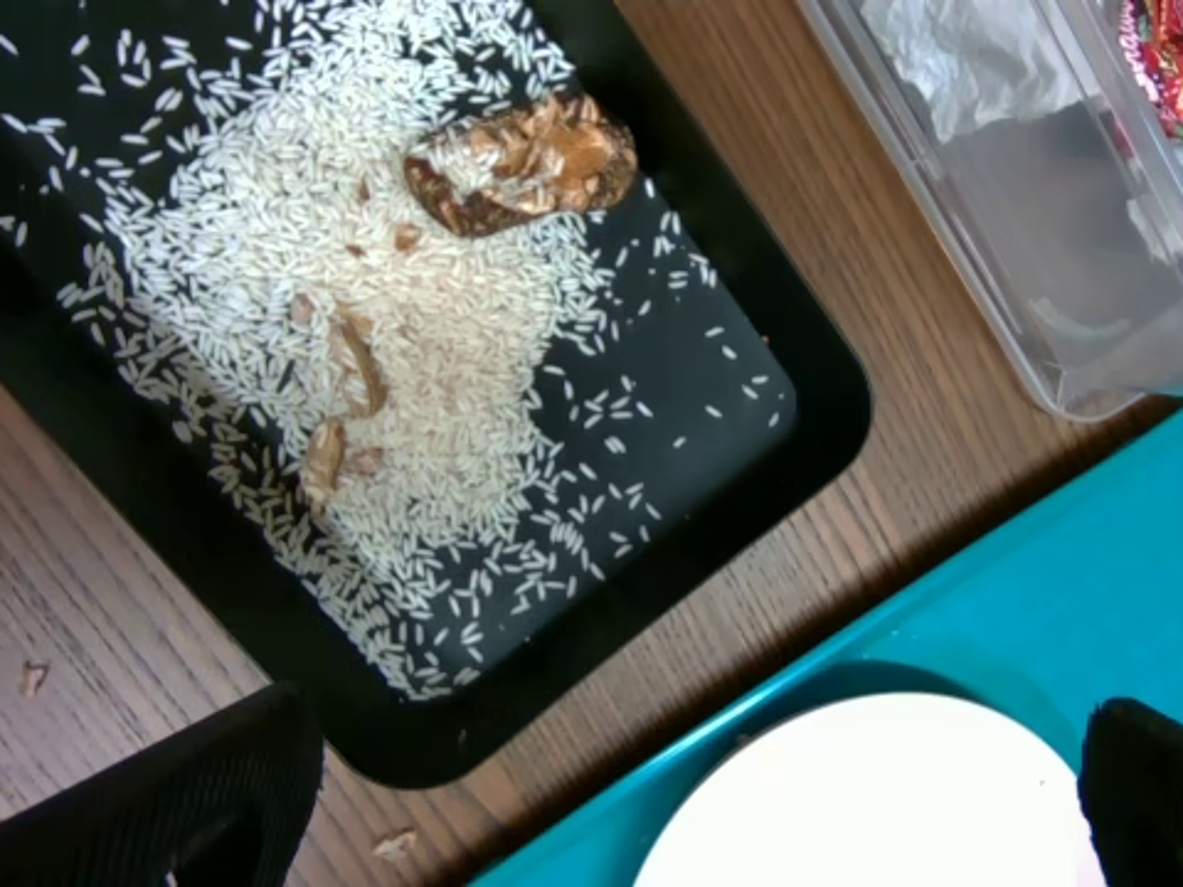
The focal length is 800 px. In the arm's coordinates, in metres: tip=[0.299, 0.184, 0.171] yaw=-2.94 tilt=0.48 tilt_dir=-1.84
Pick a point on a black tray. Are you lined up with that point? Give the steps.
Black tray: at (415, 742)
Going straight down, the gripper lands at: (582, 530)
Offset right in the picture ≈ -0.052 m
Offset up in the picture ≈ -0.062 m
Picture right, in the arm's axes = (cos(yaw), sin(yaw)) = (cos(-2.94), sin(-2.94)) = (-0.980, -0.200)
Picture up, in the arm's axes = (-sin(yaw), cos(yaw)) = (0.200, -0.980)
Move = offset right · picture right + offset up · picture up = -0.052 · (-0.980, -0.200) + (-0.062) · (0.200, -0.980) = (0.039, 0.071) m
Goal = tip + move = (0.299, 0.184) + (0.039, 0.071) = (0.338, 0.255) m
Distance to move = √(0.039² + 0.071²) = 0.081 m
Lined up (within 0.02 m)? 0.081 ≥ 0.02, so no
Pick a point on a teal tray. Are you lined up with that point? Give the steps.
Teal tray: at (1176, 590)
Going straight down, the gripper lands at: (582, 530)
Offset right in the picture ≈ 0.235 m
Offset up in the picture ≈ -0.030 m
Picture right, in the arm's axes = (cos(yaw), sin(yaw)) = (cos(-2.94), sin(-2.94)) = (-0.980, -0.200)
Picture up, in the arm's axes = (-sin(yaw), cos(yaw)) = (0.200, -0.980)
Move = offset right · picture right + offset up · picture up = 0.235 · (-0.980, -0.200) + (-0.030) · (0.200, -0.980) = (-0.236, -0.018) m
Goal = tip + move = (0.299, 0.184) + (-0.236, -0.018) = (0.063, 0.166) m
Distance to move = √((-0.236)² + (-0.018)²) = 0.237 m
Lined up (within 0.02 m)? 0.237 ≥ 0.02, so no
